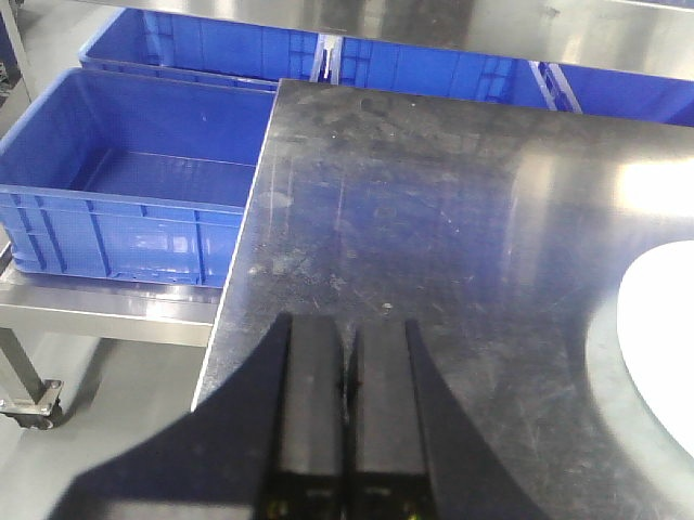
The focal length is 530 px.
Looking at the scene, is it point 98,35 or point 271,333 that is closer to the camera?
point 271,333

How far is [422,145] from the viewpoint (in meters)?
0.443

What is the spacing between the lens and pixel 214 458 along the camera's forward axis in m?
0.068

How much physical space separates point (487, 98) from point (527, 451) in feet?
3.454

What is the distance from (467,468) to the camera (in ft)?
0.239

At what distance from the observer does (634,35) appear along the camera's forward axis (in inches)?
17.73

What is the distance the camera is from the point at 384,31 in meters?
0.462

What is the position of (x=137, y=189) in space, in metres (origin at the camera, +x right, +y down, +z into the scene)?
(-0.360, -0.082, 0.978)

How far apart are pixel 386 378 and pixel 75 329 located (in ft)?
2.651

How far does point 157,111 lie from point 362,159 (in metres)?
0.683

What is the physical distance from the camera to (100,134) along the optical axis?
102.2cm

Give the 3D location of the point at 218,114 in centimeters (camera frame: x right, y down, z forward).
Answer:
(-21.3, -22.0, 98.2)

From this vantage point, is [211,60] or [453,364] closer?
[453,364]

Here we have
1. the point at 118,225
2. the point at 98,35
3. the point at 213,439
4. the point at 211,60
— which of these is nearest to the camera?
the point at 213,439

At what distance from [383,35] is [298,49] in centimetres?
84.0

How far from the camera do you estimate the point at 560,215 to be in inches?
15.62

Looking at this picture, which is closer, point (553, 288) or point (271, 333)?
point (271, 333)

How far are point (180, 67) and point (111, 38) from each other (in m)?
0.235

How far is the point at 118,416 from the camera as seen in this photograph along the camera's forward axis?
110.1cm

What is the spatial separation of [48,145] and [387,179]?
696 mm

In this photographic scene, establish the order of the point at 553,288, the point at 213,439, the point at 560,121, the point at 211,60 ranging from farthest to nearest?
the point at 211,60 > the point at 560,121 > the point at 553,288 > the point at 213,439

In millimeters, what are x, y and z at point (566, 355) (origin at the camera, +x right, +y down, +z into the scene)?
(131, 69, 306)

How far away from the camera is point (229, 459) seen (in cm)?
6.8
